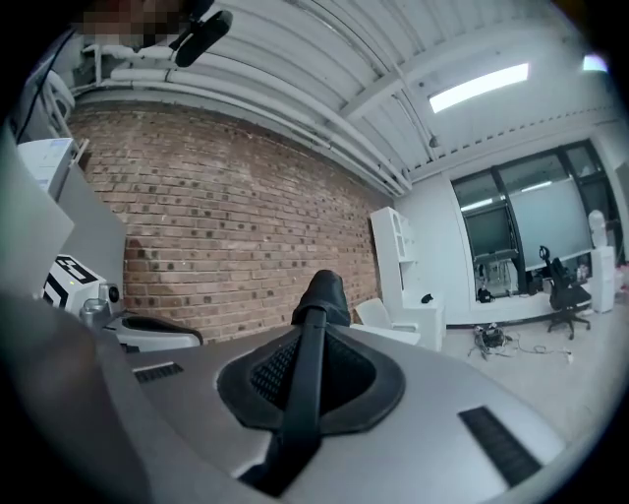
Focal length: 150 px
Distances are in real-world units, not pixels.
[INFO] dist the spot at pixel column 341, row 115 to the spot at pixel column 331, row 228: 1.2 meters.
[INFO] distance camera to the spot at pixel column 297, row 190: 1.2 meters.
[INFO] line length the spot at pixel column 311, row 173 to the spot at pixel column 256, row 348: 1.5 meters.
